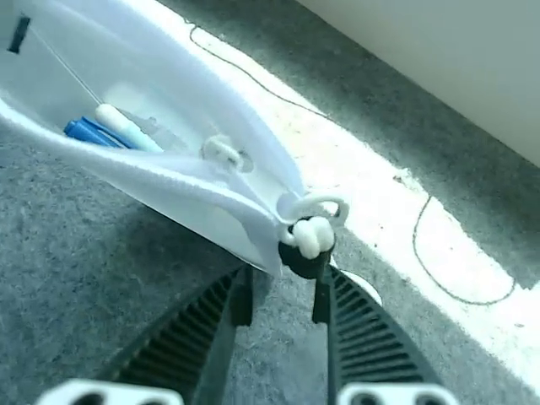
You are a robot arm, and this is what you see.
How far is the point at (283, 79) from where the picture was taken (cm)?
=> Approximately 40.2 cm.
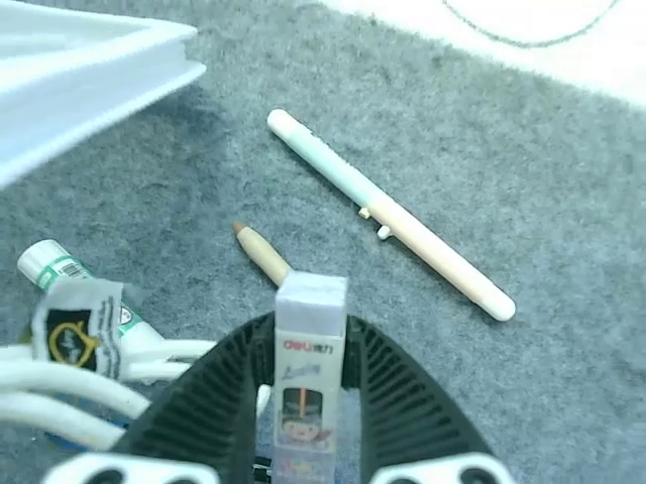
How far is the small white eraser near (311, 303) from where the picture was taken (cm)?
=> Approximately 10.9 cm.
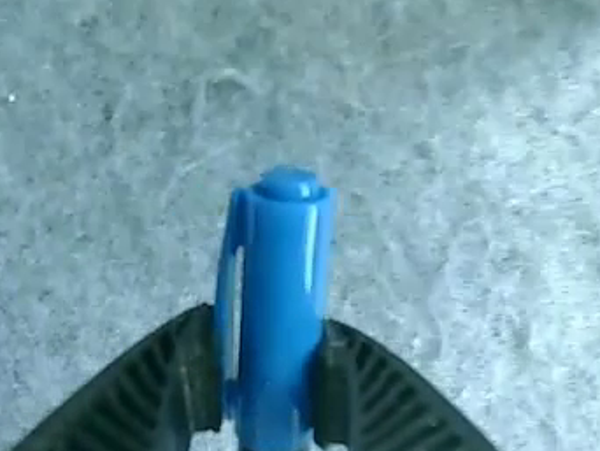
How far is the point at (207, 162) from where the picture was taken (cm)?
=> Approximately 20.6 cm.
